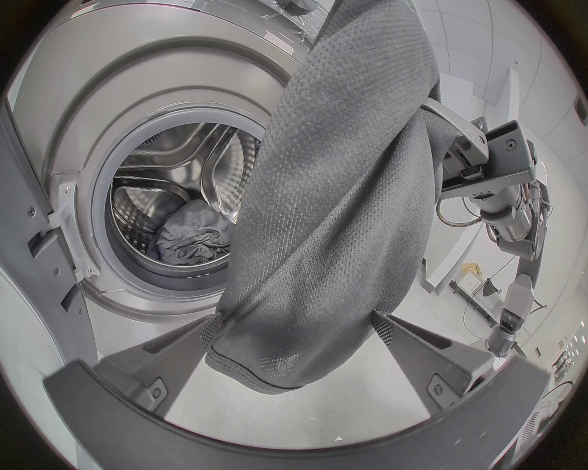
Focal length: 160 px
Q1. Which one's further back, the point at column 321, row 255 or the point at column 222, row 167? Tell me briefly.
A1. My answer is the point at column 222, row 167.

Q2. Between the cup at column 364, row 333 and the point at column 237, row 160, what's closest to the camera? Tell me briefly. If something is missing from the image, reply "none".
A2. none

Q3. I'd like the distance from the camera to the point at column 155, row 166. Tell me briefly.
A3. Its depth is about 31.2 centimeters.

Q4. what is distance of the drum at column 182, row 178 to the camera
Tell me briefly. If something is missing from the image, reply "none".
A4. That's 37.4 centimeters.

